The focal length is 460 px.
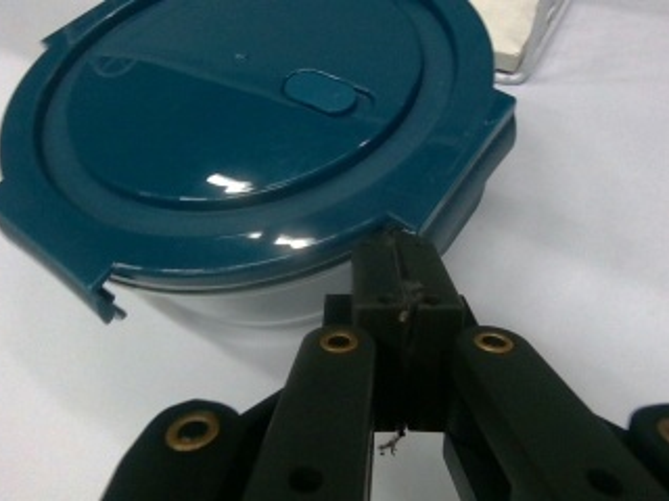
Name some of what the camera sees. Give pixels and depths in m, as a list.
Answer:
- dark teal clip-on lid [237,134]: 0.130 m

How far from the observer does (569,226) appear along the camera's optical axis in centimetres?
17.3

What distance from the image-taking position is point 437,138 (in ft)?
0.37

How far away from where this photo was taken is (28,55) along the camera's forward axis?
0.28 metres

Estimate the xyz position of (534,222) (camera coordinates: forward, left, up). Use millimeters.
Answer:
(176, -78, 11)

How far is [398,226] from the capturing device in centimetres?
9.9

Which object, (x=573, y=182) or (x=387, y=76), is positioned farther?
(x=573, y=182)

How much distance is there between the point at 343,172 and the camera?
0.11 meters

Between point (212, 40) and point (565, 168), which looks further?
point (565, 168)

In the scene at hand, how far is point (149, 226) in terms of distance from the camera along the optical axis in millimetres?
123

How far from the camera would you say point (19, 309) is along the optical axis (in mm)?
181

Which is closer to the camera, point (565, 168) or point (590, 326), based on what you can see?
point (590, 326)

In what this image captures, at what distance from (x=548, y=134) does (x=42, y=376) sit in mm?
225

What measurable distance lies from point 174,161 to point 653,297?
0.16 metres

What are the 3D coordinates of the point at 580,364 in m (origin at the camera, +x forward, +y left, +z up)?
(0.145, -0.080, -0.037)

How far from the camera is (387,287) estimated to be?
3.15 inches

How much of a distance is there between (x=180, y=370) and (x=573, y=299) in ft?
0.46

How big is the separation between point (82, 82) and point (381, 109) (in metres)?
0.10
